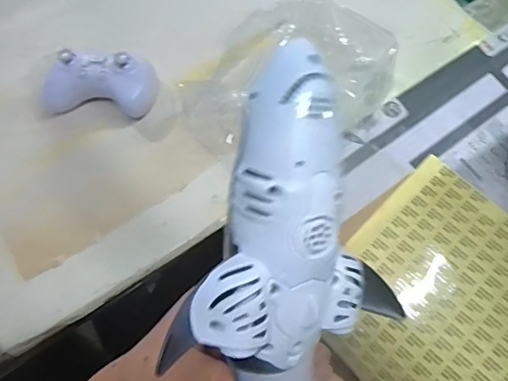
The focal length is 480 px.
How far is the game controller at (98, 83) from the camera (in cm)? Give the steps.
Endpoints: (43, 81), (158, 87)
Actual span ~ 12.4 cm
Apparent span = sqrt((158 - 43)**2 + (87 - 81)**2) = 115 px
Depth = focal length * actual span / apparent span = 480 * 12.4 / 115 = 51.8 cm
